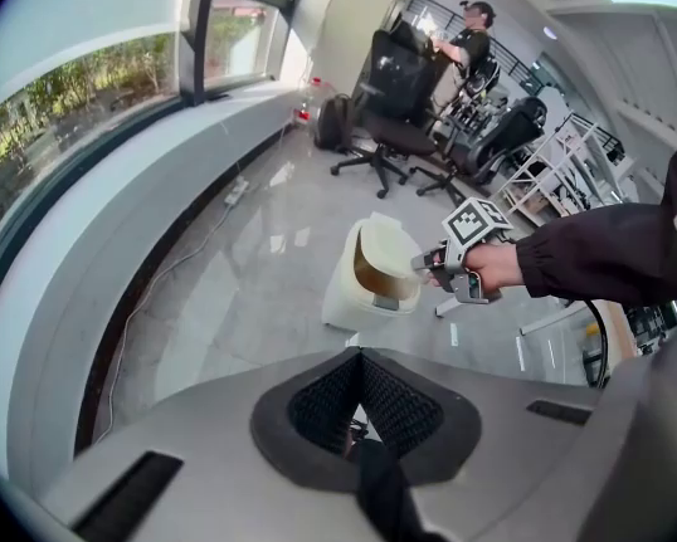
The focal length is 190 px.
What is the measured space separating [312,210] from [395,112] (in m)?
0.99

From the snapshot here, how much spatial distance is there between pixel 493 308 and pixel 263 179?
174.7 cm

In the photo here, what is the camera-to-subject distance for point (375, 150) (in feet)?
4.01

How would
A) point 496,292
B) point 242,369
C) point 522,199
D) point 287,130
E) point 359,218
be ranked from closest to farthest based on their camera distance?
point 496,292 → point 242,369 → point 359,218 → point 287,130 → point 522,199

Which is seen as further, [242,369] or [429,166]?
[429,166]

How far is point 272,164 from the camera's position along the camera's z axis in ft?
3.67

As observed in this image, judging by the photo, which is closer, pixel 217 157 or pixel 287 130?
pixel 217 157

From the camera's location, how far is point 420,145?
974 millimetres

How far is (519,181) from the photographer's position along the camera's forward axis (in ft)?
6.97

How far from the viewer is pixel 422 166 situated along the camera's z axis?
1803 mm

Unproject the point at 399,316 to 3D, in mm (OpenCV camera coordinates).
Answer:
(151, 115, 456)

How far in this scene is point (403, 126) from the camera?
3.488 feet

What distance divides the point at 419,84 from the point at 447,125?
0.39 m

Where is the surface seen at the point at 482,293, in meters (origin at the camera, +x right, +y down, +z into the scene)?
(0.228, 0.040, 0.255)

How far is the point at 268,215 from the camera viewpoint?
0.92 metres

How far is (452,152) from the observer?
1144 mm

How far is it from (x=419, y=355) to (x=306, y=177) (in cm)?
120.7

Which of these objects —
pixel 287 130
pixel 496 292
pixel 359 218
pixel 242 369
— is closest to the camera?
pixel 496 292

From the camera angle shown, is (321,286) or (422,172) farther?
(422,172)

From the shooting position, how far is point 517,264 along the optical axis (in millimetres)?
208

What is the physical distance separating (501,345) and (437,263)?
1194 mm

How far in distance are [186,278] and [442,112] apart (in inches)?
83.25

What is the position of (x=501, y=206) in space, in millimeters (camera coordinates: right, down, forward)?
(2370, -912, 2106)
